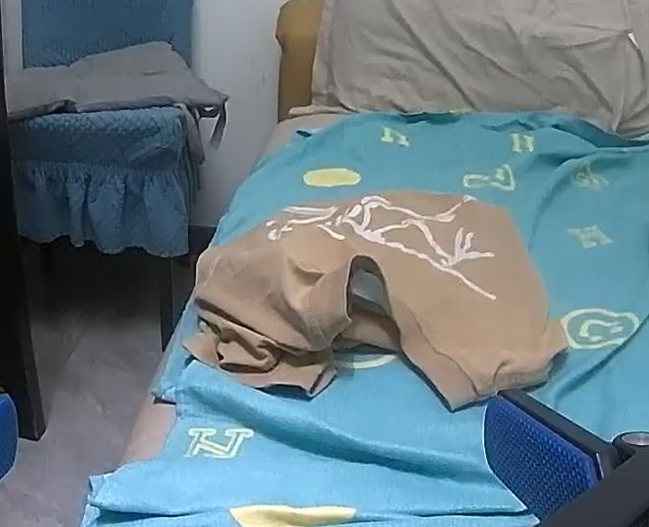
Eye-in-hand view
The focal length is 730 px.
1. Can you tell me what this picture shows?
A tan garment with a white line design lies crumpled on a bed with a blue-green patterned cover, with a blue-covered chair nearby and gripper fingers at the edges.
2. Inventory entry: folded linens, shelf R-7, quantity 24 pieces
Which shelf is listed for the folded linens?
R-7
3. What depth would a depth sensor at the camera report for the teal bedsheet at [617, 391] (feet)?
1.6 ft
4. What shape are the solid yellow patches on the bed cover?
Rounded ovals
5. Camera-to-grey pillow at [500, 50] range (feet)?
3.9 ft
